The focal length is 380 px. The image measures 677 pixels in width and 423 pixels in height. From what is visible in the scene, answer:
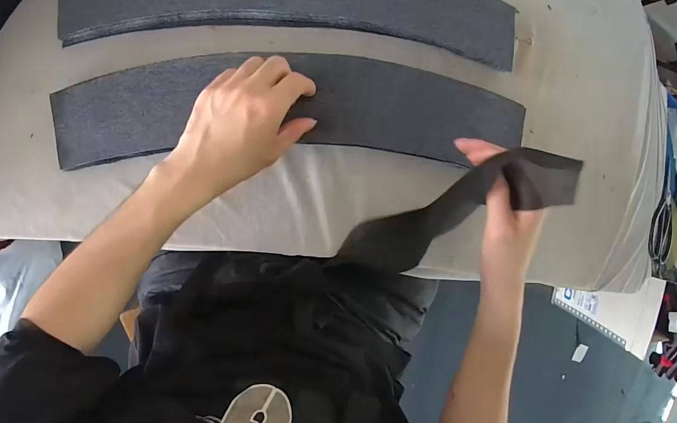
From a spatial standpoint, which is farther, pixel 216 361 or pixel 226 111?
pixel 216 361

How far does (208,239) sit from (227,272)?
6.2 cm

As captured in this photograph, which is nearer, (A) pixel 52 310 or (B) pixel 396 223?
(A) pixel 52 310

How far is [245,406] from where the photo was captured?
276 mm

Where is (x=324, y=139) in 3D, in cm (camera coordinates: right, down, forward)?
(-1.1, -6.7, 34.9)

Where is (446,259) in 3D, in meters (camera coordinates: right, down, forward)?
(0.124, 0.050, 0.414)

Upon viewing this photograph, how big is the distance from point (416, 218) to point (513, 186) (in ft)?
0.42

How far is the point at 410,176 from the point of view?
1.277 feet

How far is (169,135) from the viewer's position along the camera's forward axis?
1.049ft

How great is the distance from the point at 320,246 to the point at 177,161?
0.17 metres

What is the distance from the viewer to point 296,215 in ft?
1.24

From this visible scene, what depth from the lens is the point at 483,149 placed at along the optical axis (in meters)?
0.30

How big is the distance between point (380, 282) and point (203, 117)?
26.9 centimetres

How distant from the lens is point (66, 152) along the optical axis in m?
0.30

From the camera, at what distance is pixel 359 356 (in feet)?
1.22

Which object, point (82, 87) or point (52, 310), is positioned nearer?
point (52, 310)

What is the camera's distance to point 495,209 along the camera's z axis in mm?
290

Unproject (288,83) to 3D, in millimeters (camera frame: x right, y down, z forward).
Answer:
(-36, -108, 299)

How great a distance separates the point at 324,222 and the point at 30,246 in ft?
3.11

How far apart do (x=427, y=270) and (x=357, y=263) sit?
0.08m

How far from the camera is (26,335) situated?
0.21m
